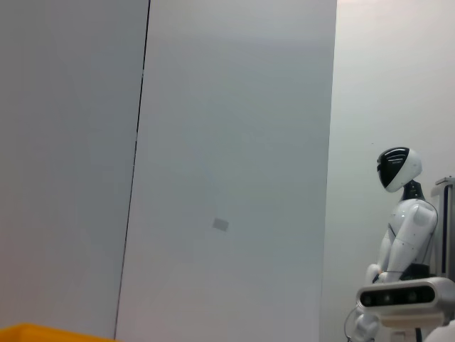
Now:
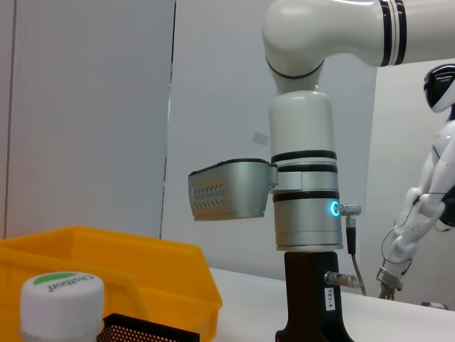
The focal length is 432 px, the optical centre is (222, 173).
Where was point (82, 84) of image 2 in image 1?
[42, 174]
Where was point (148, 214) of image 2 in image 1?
[104, 302]
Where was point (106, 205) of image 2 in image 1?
[58, 296]
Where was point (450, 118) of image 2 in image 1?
[403, 198]
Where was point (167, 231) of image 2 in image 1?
[123, 320]
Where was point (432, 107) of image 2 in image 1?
[386, 187]
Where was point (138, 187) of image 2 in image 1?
[94, 274]
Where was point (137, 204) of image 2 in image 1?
[92, 292]
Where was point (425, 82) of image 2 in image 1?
[378, 163]
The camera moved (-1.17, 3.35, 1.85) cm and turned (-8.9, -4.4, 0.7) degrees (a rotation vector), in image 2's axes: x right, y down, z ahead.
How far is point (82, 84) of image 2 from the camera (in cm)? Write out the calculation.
Match in image 1: (42, 174)
Lens distortion: small
Without the rotation = (42, 174) rotated by (8.9, 4.4, -0.7) degrees = (78, 109)
Parallax in y = 109 - 84 = 25 px
Pixels from centre = 109 - 173 = -64 px
Depth = (focal length × move down - pixels from centre × move ahead) / parallax = (432 × 3.35 - (-64) × 1.85) / 25 = (1447.2 - (-118.4)) / 25 = 1565.6 / 25 = 62.6 cm
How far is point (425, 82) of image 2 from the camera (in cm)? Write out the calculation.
Match in image 1: (378, 163)
Lens distortion: small
Without the rotation = (378, 163) rotated by (8.9, 4.4, -0.7) degrees = (419, 91)
Parallax in y = 91 - 82 = 9 px, too small to triangulate
Depth by eye ≈ 191.1 cm
